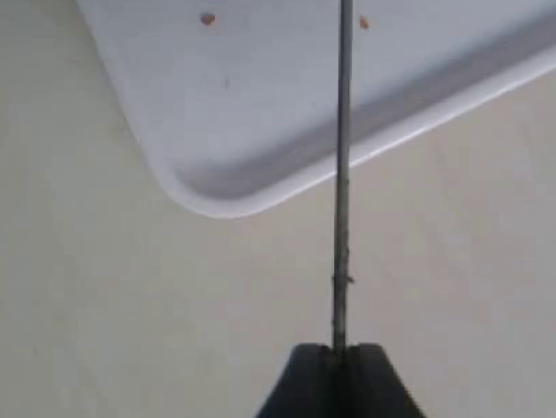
- how far apart the surface at 306,176 and the surface at 269,407
Give it in centimeters.
- approx. 13.9 centimeters
- What is the distance between the camera and the surface at 388,139? Give it in centimeters.
- approx. 22.0 centimeters
- Estimate the camera's range to the surface at 306,176. Give it in centimeters.
- approx. 22.6 centimeters
- Estimate the distance between the camera and the surface at 511,56. Give it in centimeters.
- approx. 21.6 centimeters
- Along the camera's viewing axis, how much farther is the surface at 123,246 than the surface at 269,407? Give it in centimeters.
- approx. 15.6 centimeters
- what depth is the surface at 412,246 at
Give it in centimeters.
- approx. 22.2 centimeters
